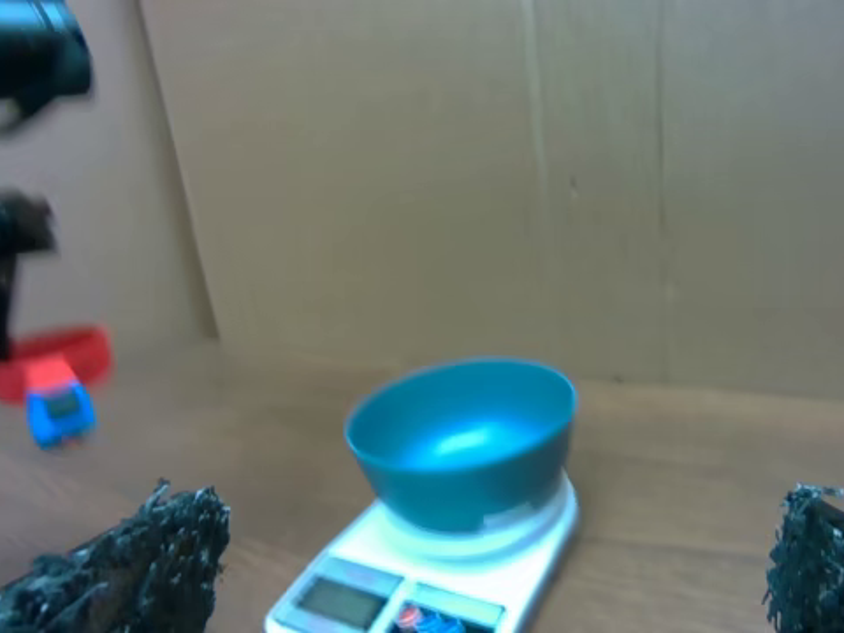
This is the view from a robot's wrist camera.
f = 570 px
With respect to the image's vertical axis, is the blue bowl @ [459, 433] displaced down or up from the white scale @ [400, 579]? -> up
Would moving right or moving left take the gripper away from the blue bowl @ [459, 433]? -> right
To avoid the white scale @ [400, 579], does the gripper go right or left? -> right
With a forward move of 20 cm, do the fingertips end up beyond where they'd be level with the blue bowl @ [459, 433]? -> no
